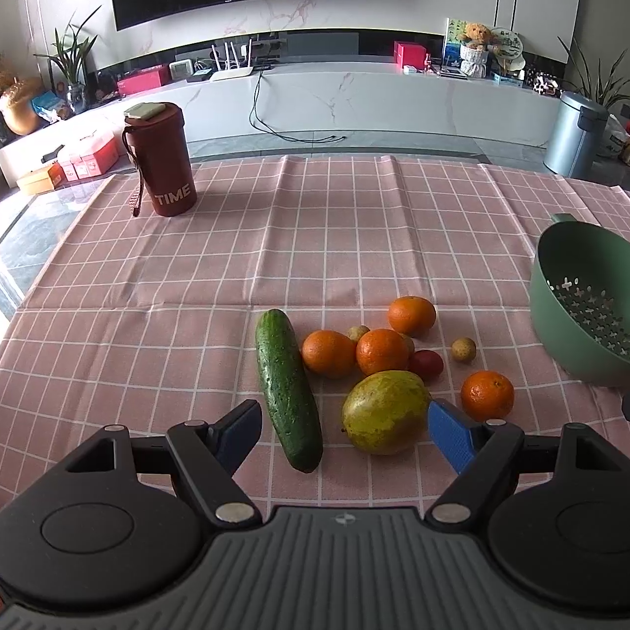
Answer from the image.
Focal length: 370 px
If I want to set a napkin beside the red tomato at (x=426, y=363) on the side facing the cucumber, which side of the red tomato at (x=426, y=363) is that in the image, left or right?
left
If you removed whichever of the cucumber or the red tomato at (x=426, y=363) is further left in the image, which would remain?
the red tomato
